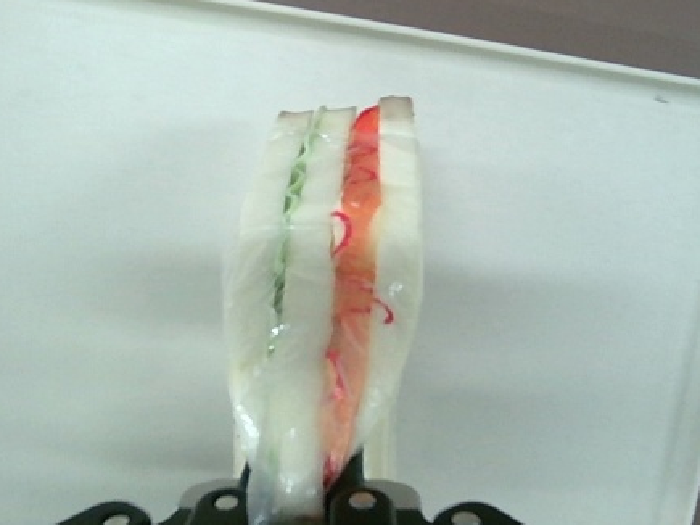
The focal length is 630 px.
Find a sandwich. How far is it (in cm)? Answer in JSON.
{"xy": [327, 284], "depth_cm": 14.0}
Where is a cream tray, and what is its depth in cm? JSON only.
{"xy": [36, 263], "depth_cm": 26.0}
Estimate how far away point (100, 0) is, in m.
0.249
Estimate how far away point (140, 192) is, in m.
0.262
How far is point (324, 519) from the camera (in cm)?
12.0
